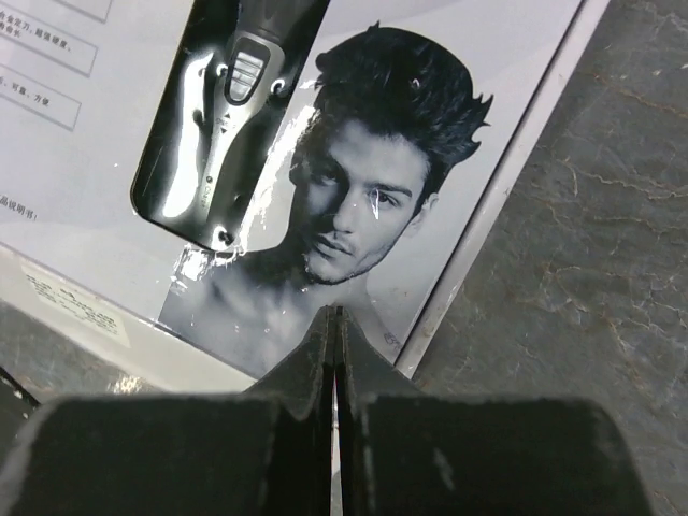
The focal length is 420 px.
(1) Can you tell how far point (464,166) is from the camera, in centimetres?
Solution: 13 cm
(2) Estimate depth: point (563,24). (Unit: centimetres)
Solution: 13 cm
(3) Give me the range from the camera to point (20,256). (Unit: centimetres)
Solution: 17 cm
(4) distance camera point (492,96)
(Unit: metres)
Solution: 0.13 m
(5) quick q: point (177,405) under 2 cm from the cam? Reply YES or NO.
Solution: NO
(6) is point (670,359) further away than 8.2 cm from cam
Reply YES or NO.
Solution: YES
